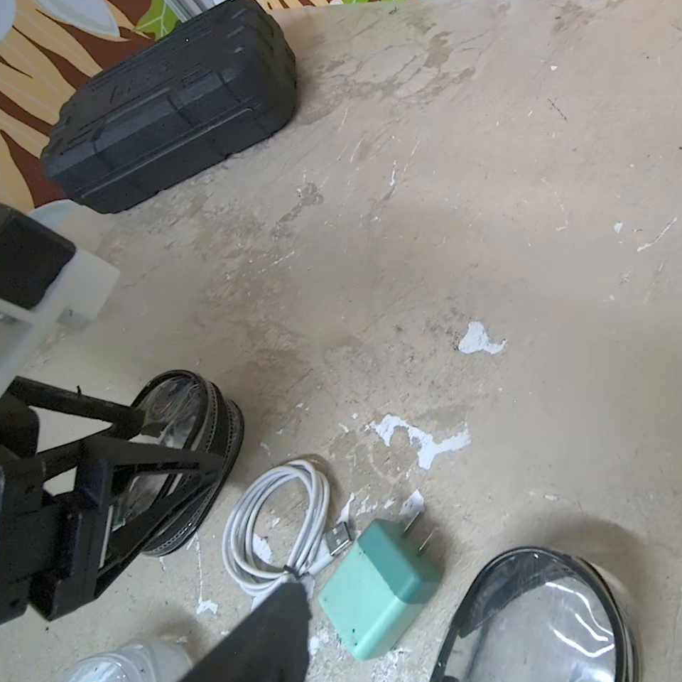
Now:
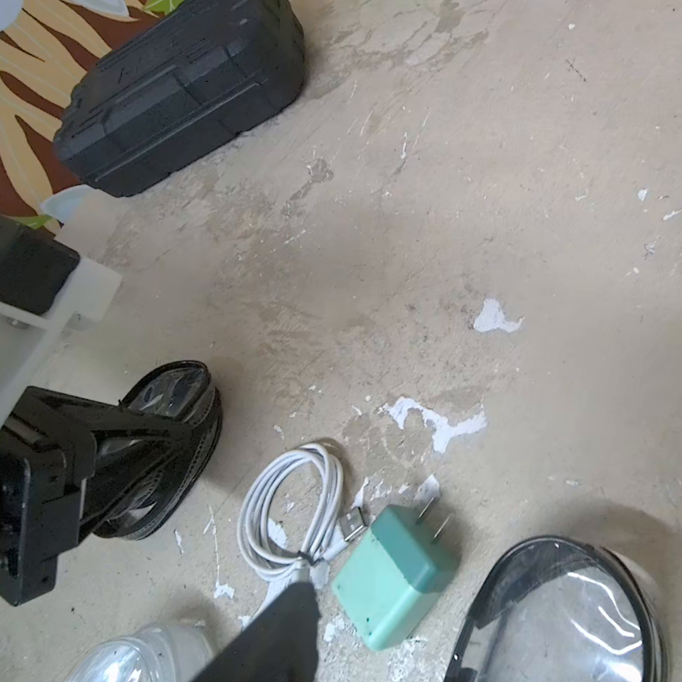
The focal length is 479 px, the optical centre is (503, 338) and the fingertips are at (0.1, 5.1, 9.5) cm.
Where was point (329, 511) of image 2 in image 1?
[316, 526]
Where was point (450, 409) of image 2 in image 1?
[435, 427]
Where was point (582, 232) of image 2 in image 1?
[562, 261]
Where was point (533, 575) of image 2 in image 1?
[513, 585]
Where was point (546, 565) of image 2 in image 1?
[526, 575]
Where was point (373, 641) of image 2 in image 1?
[358, 651]
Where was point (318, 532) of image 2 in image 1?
[304, 547]
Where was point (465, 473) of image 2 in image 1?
[449, 488]
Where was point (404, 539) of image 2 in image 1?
[390, 552]
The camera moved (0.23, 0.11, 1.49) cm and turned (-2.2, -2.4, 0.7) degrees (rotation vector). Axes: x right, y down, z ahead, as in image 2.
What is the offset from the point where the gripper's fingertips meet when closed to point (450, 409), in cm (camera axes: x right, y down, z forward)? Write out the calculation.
In image 1: (435, 427)
Lens distortion: small
Without the rotation = (435, 427) rotated by (2.2, 2.4, -0.7) degrees = (457, 408)
Disparity in x = 457 - 450 = 7 px, too small to triangulate
Depth ≈ 27.1 cm
Right of the camera ≈ -3.0 cm
Down from the camera ≈ 3.8 cm
From the fingertips = (right, down, depth) - fingertips = (-3.0, 3.8, 27.1) - (0.1, 5.1, 9.5) = (-3.1, -1.3, 17.6) cm
Between the fingers? no
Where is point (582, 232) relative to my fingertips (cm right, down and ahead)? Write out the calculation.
In image 1: (562, 261)
Lens distortion: small
Without the rotation = (562, 261) rotated by (2.2, 2.4, -0.7) degrees = (582, 241)
Disparity in y = 241 - 232 = 9 px, too small to triangulate
Depth ≈ 28.6 cm
Right of the camera ≈ 4.7 cm
Down from the camera ≈ -5.9 cm
From the fingertips = (right, down, depth) - fingertips = (4.7, -5.9, 28.6) - (0.1, 5.1, 9.5) = (4.6, -11.0, 19.1) cm
Between the fingers? no
